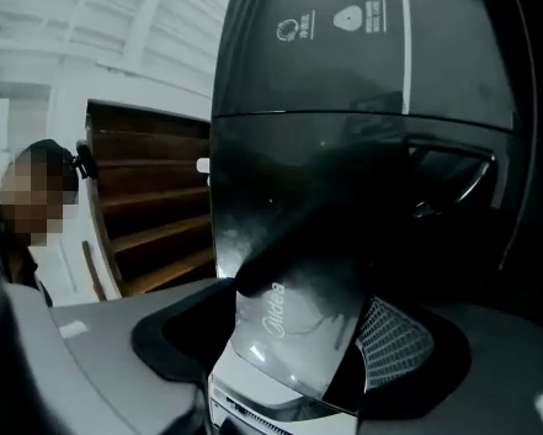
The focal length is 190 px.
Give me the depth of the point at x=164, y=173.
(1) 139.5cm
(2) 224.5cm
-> 1
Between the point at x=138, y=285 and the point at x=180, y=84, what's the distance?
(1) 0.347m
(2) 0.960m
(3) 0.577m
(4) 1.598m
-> 4
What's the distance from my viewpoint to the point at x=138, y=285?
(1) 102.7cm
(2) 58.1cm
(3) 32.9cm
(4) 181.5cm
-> 1
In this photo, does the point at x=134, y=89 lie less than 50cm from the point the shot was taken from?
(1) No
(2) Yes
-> 1
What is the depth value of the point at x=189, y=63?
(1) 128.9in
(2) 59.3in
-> 2
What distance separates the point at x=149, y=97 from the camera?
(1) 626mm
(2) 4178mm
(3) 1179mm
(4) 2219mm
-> 3
